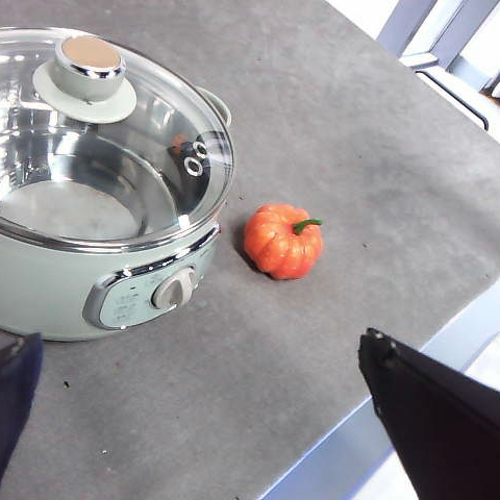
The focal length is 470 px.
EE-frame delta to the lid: Left: 13 cm; up: 2 cm; forward: 35 cm
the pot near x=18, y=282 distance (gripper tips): 21 cm
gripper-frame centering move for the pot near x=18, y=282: Left: 12 cm; down: 6 cm
